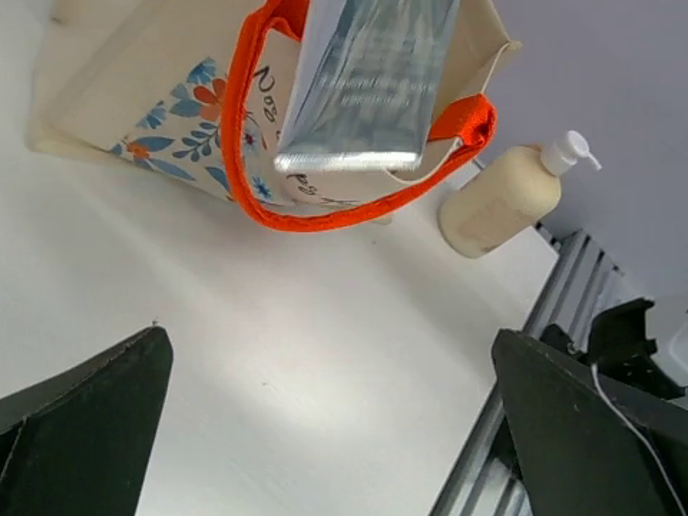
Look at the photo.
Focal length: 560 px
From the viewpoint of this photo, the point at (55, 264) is 38.7 centimeters away.
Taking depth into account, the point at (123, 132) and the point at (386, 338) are 28.1 centimeters apart.
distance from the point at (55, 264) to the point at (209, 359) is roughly 12.7 centimeters
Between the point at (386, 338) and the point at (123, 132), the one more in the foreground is the point at (123, 132).
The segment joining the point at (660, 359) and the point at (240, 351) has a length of 33.7 centimeters.
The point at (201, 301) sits 43.3 centimeters from the camera.
